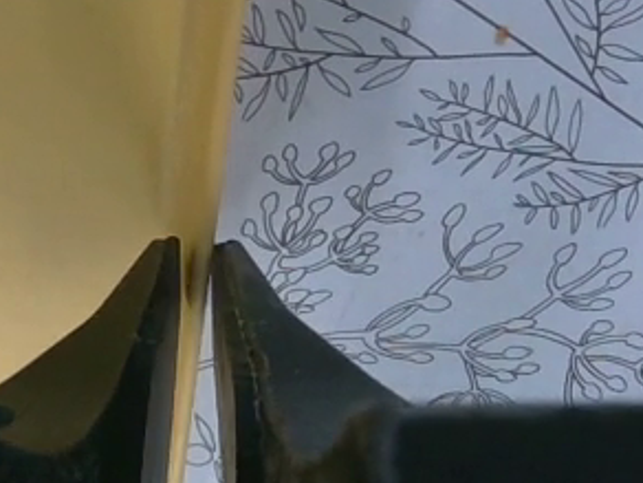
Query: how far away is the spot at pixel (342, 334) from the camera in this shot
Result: Roughly 6.9 in.
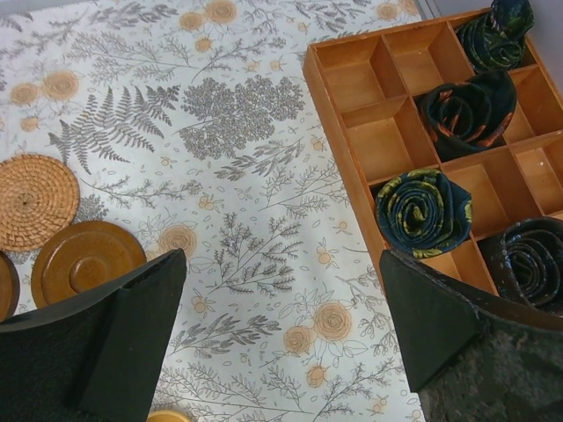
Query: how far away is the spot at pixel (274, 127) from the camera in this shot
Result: Roughly 16.0 in.
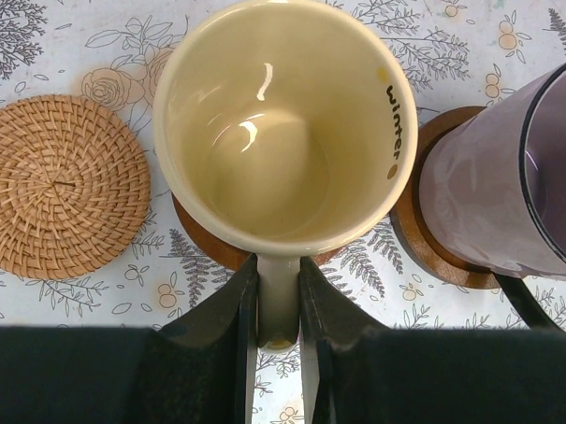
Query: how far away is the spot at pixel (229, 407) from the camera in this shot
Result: Roughly 2.6 in.
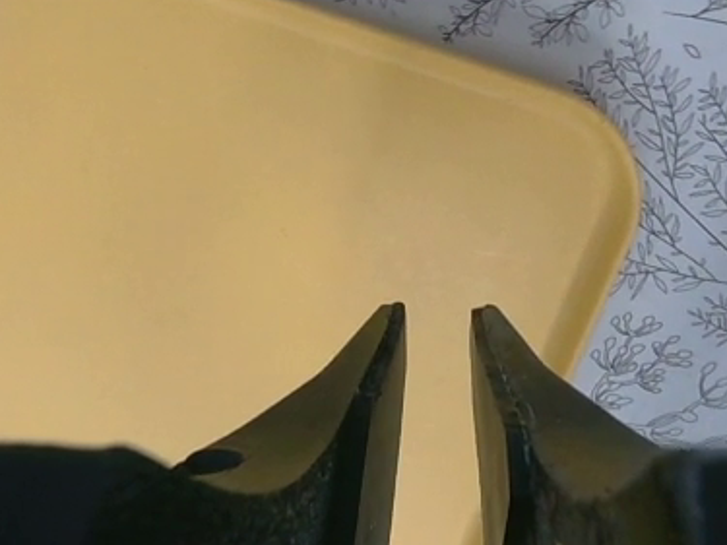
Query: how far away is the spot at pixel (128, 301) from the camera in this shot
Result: Roughly 10.5 in.
